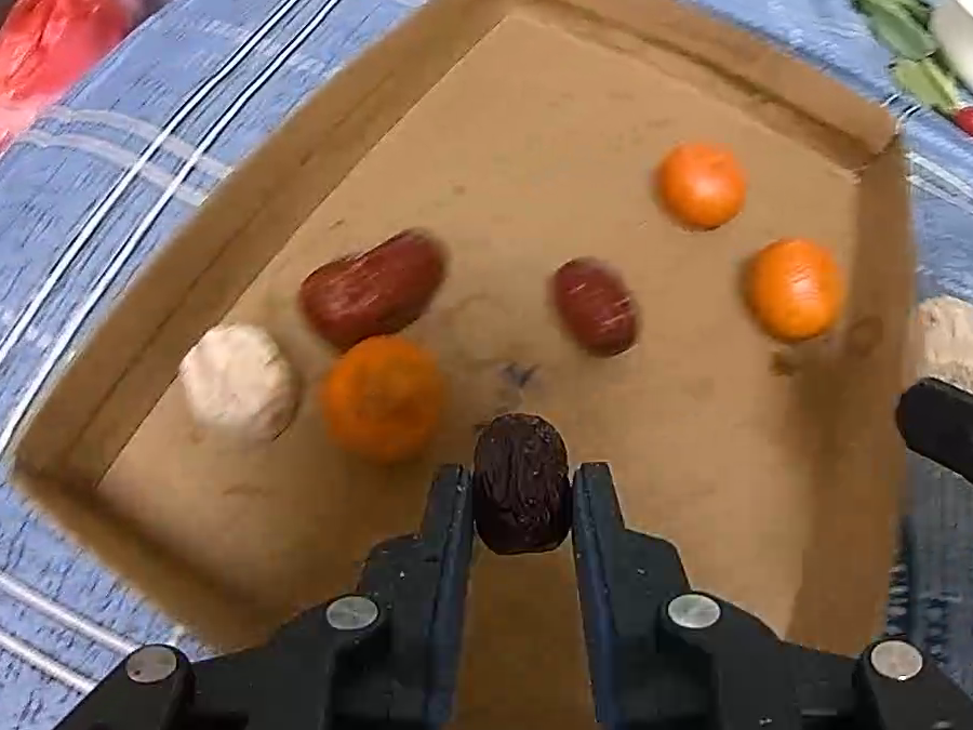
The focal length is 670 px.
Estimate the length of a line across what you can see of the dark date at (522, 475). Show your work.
True size ≈ 2.7 cm
Edges: (522, 414), (522, 553)
Size in pixels = 553 - 414 = 139 px
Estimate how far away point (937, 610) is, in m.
0.180
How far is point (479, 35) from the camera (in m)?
0.287
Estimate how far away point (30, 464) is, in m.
0.122
